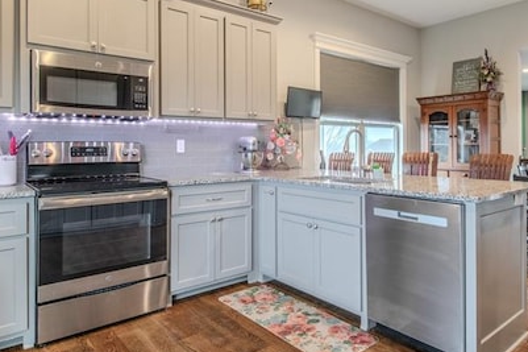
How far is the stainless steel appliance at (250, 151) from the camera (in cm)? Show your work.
Edge pixels: (249, 135), (249, 170)
Actual size ≈ 33.6 cm
Size in the image = 170 - 135 = 35 px
Focal length ≈ 390 px
Distance = focal length · actual size / size in the image = 390 · 33.6 / 35 = 374.4 cm
